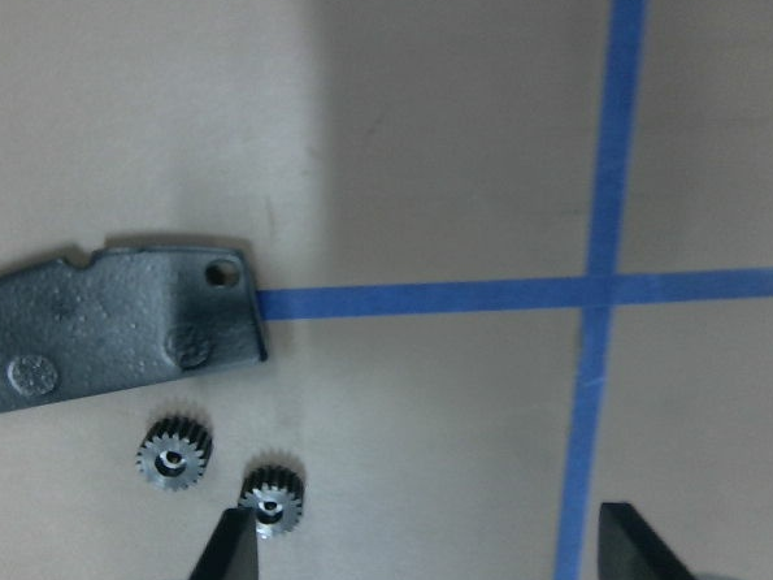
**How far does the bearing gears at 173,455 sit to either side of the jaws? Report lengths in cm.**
8 left

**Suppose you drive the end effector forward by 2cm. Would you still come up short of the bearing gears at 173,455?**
Yes.

